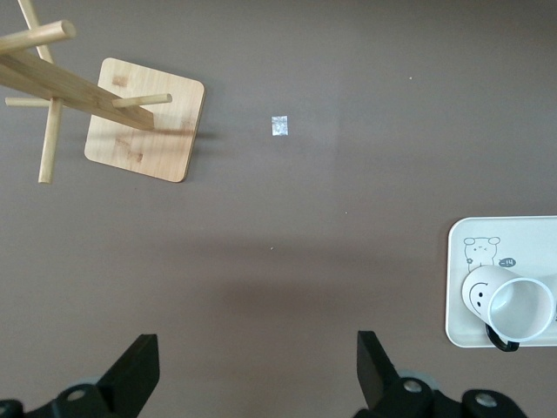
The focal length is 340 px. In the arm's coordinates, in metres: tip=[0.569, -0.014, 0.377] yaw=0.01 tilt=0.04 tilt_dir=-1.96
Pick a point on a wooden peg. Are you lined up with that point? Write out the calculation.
Wooden peg: at (155, 99)
Going straight down, the gripper lands at: (278, 222)
Gap right in the picture ≈ -0.131 m
Gap up in the picture ≈ 0.163 m
Picture right, in the arm's axes = (cos(yaw), sin(yaw)) = (cos(0.01), sin(0.01)) = (1.000, 0.010)
Picture up, in the arm's axes = (-sin(yaw), cos(yaw)) = (-0.010, 1.000)
Move = gap right * picture right + gap up * picture up = -0.131 * (1.000, 0.010) + 0.163 * (-0.010, 1.000) = (-0.133, 0.162) m
Target = tip + move = (0.569, -0.014) + (-0.133, 0.162) = (0.436, 0.148) m
Length of the move = sqrt((-0.133)^2 + 0.162^2) = 0.210 m
Lined up (within 0.02 m)? 0.210 >= 0.02, so no
